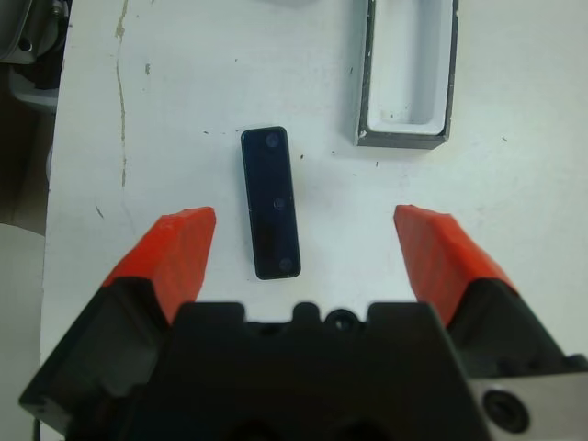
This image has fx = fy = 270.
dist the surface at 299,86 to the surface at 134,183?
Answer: 124 mm
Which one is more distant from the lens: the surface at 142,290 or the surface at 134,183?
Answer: the surface at 134,183
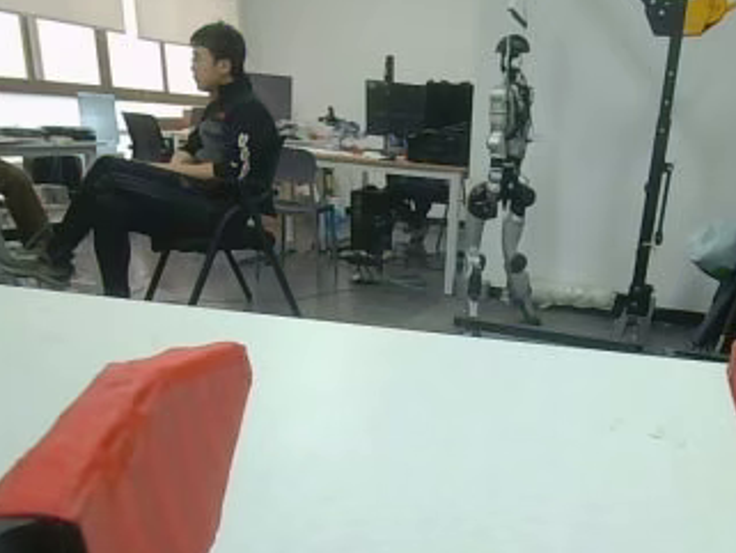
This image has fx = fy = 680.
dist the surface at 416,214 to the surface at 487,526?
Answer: 4154 mm
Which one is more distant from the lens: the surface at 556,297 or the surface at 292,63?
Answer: the surface at 292,63
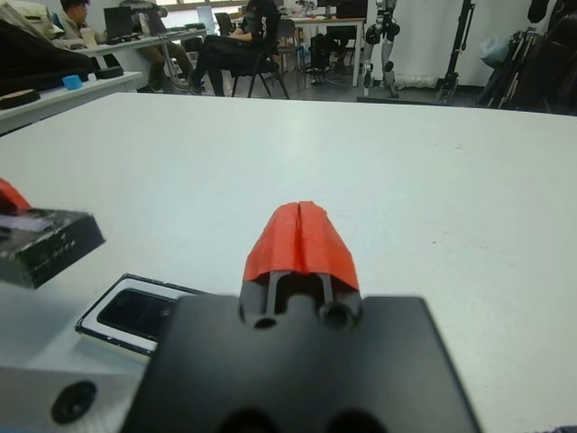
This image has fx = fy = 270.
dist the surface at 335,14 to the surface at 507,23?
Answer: 1831 mm
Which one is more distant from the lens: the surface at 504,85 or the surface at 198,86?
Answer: the surface at 198,86
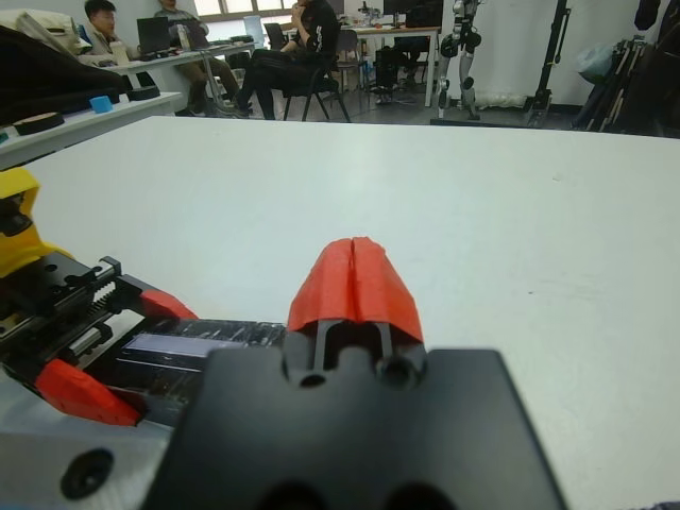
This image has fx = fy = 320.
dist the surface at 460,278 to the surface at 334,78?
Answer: 2873 mm
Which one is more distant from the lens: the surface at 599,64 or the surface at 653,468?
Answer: the surface at 599,64
